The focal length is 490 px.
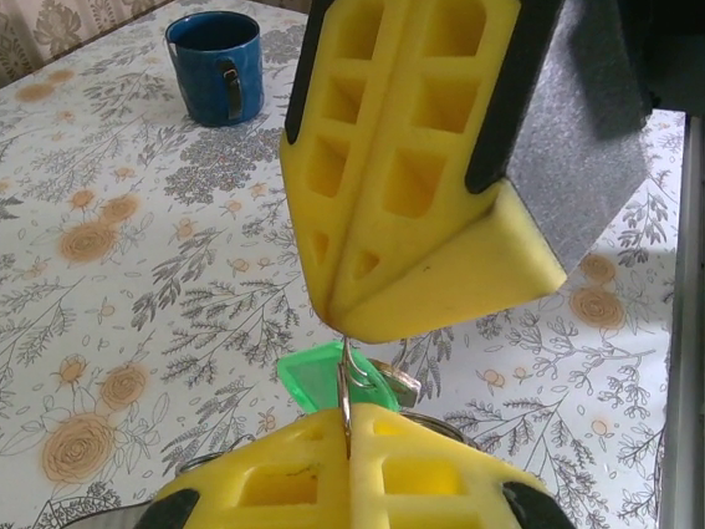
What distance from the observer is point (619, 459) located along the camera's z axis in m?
0.29

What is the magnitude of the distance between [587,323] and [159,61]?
0.56m

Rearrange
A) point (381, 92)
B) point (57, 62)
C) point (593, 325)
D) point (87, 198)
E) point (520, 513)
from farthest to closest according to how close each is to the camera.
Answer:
point (57, 62) → point (87, 198) → point (593, 325) → point (381, 92) → point (520, 513)

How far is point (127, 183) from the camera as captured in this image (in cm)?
43.5

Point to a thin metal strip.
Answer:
[346,377]

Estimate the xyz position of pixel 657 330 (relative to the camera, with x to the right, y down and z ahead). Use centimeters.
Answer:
(21.9, 4.7, 35.2)

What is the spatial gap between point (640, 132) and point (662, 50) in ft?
0.06

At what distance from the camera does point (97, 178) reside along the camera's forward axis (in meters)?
0.44

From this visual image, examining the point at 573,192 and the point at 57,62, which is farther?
the point at 57,62

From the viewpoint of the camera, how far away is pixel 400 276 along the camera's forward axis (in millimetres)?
75

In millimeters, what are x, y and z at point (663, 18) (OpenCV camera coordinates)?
(57, -45, 88)

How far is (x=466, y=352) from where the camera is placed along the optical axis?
0.33m

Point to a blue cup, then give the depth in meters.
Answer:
(215, 66), 0.434 meters

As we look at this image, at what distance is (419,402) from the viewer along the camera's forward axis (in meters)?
0.31

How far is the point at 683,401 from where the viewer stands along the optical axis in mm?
319

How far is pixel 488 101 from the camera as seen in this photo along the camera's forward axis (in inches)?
2.58

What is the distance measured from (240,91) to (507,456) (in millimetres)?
371

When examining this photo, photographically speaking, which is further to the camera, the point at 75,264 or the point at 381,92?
the point at 75,264

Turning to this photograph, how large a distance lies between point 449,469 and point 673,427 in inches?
12.17
